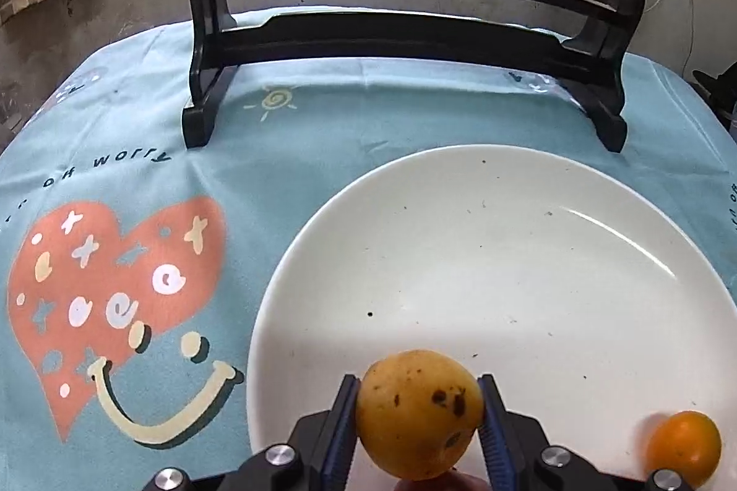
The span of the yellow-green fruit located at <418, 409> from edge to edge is 1.4 inches.
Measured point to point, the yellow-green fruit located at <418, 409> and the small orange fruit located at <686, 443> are 4.8 inches apart.
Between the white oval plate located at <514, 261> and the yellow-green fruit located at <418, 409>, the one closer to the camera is the yellow-green fruit.
